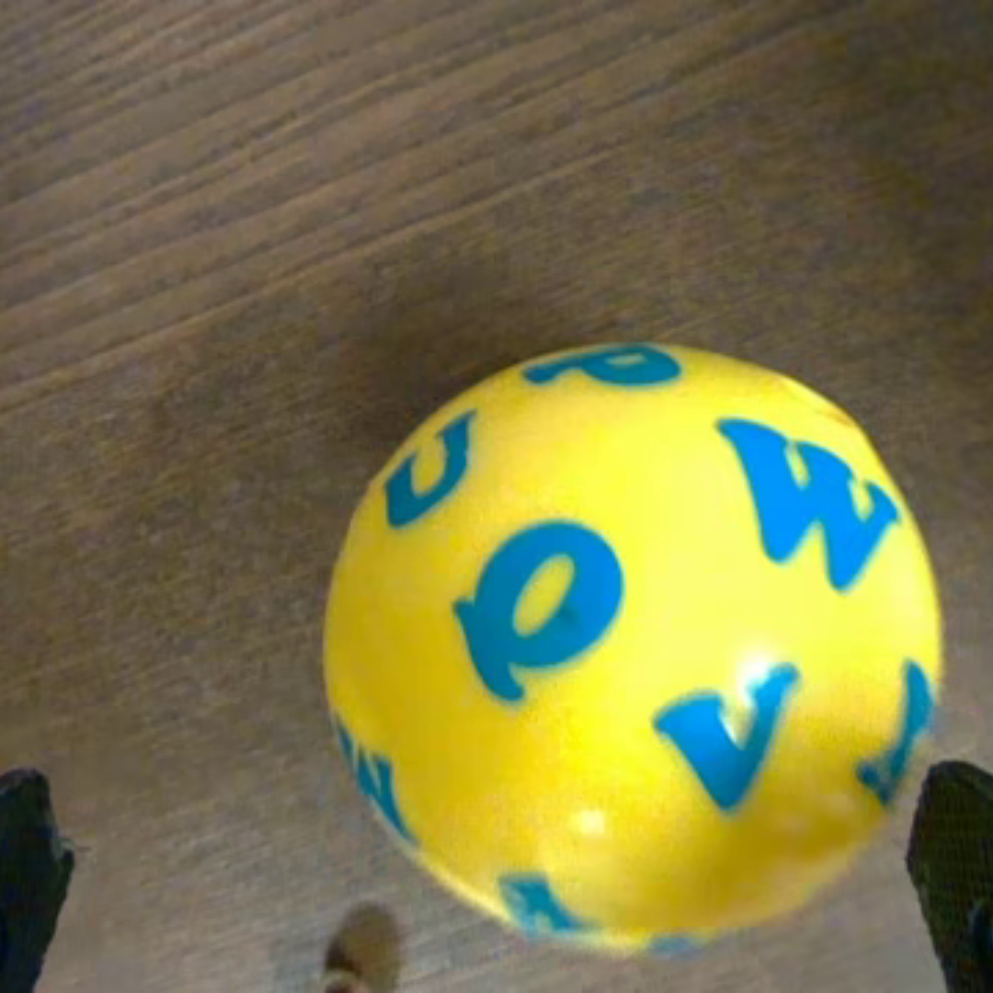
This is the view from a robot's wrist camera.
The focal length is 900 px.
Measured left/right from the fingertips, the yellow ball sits 0.5 inches right.
